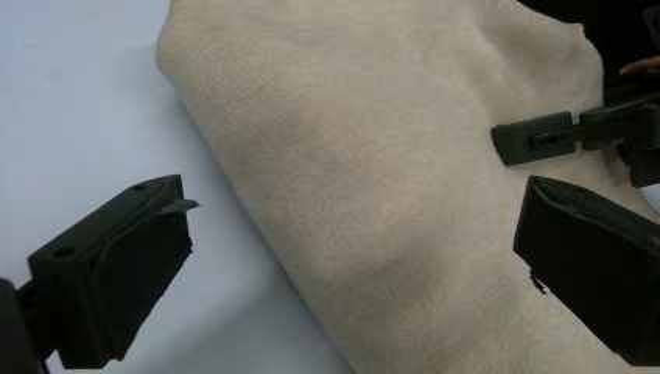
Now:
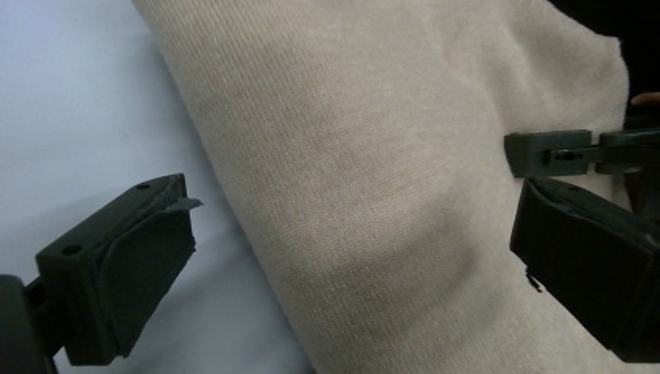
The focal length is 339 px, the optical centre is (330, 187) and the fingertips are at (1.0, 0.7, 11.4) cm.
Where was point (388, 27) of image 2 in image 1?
[364, 50]
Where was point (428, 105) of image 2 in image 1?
[401, 110]
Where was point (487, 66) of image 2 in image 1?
[465, 67]
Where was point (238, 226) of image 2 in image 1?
[259, 232]
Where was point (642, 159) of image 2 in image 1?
[623, 132]
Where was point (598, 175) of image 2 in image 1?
[586, 152]
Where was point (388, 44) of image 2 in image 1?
[363, 66]
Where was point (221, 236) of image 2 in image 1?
[250, 245]
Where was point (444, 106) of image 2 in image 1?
[417, 109]
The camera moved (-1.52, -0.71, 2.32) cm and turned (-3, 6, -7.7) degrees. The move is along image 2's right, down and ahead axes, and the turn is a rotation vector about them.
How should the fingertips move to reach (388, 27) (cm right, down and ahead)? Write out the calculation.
In image 1: (364, 50)
Lens distortion: small
Without the rotation = (364, 50) rotated by (3, -6, 7.7) degrees = (348, 34)
Parallax in x = 348 - 388 = -40 px
Pixels from centre = 348 - 330 = 18 px
Depth = (focal length * move right - pixels from centre * move ahead) / parallax = (339 * (-1.52) - 18 * 2.32) / (-40) = (-515.28 - 41.76) / (-40) = -557.04 / (-40) = 13.9 cm
Right of the camera = (x - centre x) * depth / focal length = (388 - 330) * 13.9 / 339 = 2.4 cm
Down from the camera = (y - centre y) * depth / focal length = (27 - 187) * 13.9 / 339 = -6.6 cm
Offset = (right, down, depth) - fingertips = (2.4, -6.6, 13.9) - (1.0, 0.7, 11.4) = (1.4, -7.3, 2.5) cm
Would the fingertips close on that exact spot? no
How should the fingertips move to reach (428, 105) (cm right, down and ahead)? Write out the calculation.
In image 1: (401, 110)
Lens distortion: small
Without the rotation = (401, 110) rotated by (3, -6, 7.7) degrees = (376, 101)
Parallax in x = 376 - 428 = -52 px
Pixels from centre = 376 - 330 = 46 px
Depth = (focal length * move right - pixels from centre * move ahead) / parallax = (339 * (-1.52) - 46 * 2.32) / (-52) = (-515.28 - 106.72) / (-52) = -622 / (-52) = 12.0 cm
Right of the camera = (x - centre x) * depth / focal length = (428 - 330) * 12.0 / 339 = 3.5 cm
Down from the camera = (y - centre y) * depth / focal length = (105 - 187) * 12.0 / 339 = -2.9 cm
Offset = (right, down, depth) - fingertips = (3.5, -2.9, 12.0) - (1.0, 0.7, 11.4) = (2.5, -3.6, 0.6) cm
Would the fingertips close on that exact spot? no
